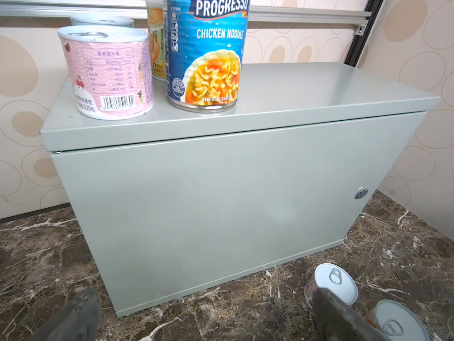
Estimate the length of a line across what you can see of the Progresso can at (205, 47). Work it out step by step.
Actual span ≈ 7.4 cm
Edge pixels: (166, 47), (243, 47)
Apparent span = 243 − 166 = 77 px
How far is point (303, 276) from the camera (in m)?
0.475
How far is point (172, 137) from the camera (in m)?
0.222
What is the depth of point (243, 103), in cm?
25.6
